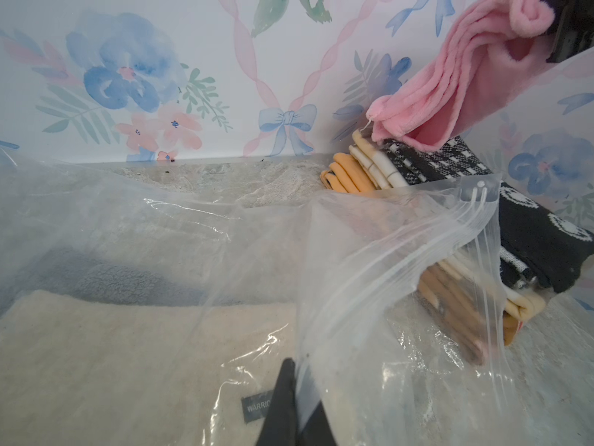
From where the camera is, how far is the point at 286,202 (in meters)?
0.498

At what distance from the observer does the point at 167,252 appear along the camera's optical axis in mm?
366

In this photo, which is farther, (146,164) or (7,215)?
(146,164)

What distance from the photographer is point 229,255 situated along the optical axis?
1.270 feet

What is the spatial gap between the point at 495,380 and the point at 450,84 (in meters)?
0.421

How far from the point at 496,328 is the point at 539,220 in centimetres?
19.0

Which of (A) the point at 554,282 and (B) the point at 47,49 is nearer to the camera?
(A) the point at 554,282

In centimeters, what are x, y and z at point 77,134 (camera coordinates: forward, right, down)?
(42.9, -37.8, -14.2)

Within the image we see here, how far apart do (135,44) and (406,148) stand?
491 millimetres

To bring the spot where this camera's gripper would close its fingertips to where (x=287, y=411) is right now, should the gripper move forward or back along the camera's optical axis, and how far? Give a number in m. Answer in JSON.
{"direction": "back", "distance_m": 0.027}

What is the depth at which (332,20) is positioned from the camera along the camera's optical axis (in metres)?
0.474

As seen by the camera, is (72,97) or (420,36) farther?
(420,36)

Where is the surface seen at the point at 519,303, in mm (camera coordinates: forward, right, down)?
(333, 298, 101)

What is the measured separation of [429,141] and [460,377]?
358 mm

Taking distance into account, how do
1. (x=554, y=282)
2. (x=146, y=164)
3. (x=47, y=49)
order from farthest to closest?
(x=146, y=164)
(x=47, y=49)
(x=554, y=282)

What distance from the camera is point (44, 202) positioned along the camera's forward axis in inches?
14.76

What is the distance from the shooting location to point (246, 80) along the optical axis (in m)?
0.485

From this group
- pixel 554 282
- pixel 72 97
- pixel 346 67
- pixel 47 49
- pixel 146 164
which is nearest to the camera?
pixel 554 282

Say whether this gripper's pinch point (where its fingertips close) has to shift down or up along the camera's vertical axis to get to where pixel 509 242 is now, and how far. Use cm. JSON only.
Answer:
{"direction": "up", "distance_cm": 2.5}

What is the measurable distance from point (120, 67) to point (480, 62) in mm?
546

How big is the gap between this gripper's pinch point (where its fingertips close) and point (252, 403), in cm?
16.7

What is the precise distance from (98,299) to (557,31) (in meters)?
0.617

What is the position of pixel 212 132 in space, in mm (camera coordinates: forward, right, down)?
(522, -177, -176)

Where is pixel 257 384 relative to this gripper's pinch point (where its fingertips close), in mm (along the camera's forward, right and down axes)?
(139, -37, 91)

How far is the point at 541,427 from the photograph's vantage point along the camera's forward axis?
0.332 meters

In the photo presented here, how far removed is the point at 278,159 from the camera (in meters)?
0.590

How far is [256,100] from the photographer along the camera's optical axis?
518 mm
